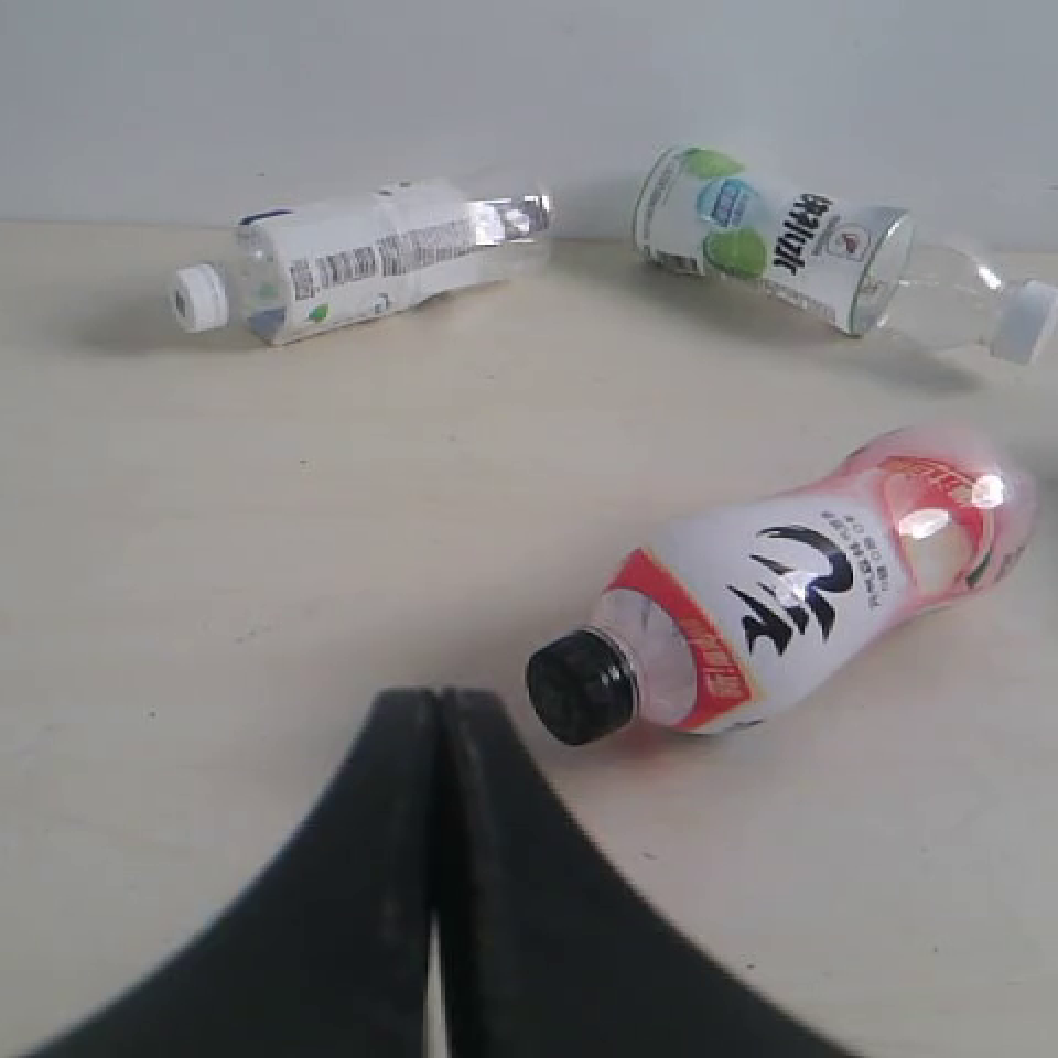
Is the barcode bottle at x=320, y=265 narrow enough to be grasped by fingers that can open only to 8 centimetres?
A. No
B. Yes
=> B
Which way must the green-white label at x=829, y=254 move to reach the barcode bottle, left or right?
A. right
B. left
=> B
